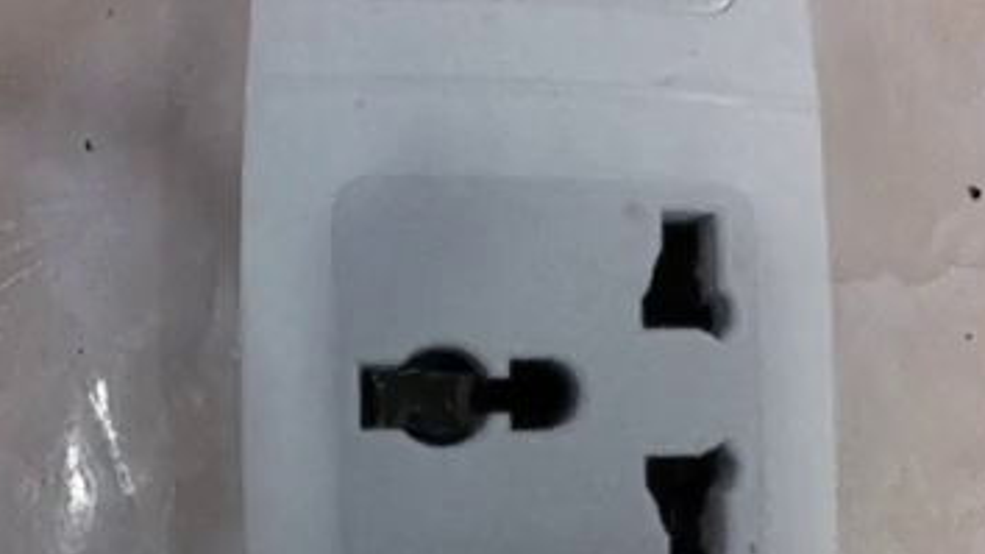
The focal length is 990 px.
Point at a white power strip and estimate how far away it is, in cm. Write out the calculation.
Position in the image: (541, 382)
Edges: (243, 398), (830, 398)
Size in pixels = 830 − 243 = 587 px
True size ≈ 4.9 cm
Distance from the camera = focal length × true size ÷ size in pixels = 990 × 4.9 ÷ 587 = 8.3 cm
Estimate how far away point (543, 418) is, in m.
0.078
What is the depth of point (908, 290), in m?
0.119
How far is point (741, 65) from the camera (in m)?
0.083
